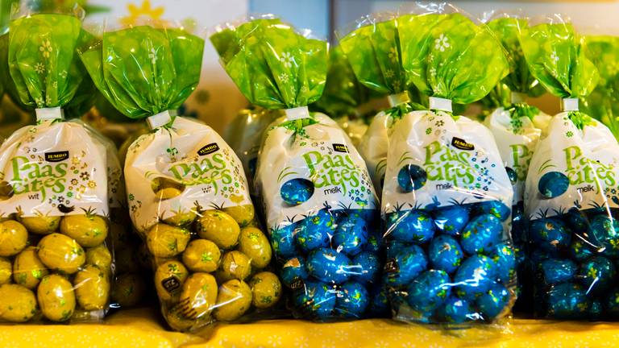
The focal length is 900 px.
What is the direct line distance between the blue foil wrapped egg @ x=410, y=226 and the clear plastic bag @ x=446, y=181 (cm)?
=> 4.6
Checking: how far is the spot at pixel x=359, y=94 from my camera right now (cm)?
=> 86.7
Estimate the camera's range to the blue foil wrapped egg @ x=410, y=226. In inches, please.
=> 26.5
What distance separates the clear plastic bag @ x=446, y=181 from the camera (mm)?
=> 687
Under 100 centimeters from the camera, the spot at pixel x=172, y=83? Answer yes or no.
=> yes
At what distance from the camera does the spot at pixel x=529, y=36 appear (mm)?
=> 759
